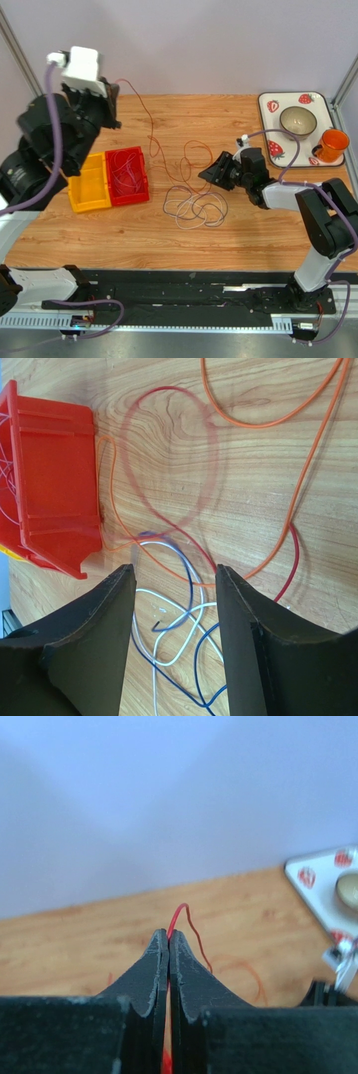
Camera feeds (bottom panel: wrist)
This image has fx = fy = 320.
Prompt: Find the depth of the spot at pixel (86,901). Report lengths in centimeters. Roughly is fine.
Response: Somewhere near 81 centimeters.

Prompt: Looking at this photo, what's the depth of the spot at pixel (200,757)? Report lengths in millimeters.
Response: Roughly 610 millimeters.

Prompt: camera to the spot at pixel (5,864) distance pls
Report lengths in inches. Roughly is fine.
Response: 26 inches.

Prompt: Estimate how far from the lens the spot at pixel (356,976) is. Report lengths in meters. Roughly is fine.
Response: Close to 0.69 meters.

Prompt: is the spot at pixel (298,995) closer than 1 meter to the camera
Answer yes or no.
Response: yes

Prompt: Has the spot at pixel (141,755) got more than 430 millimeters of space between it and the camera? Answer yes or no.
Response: yes

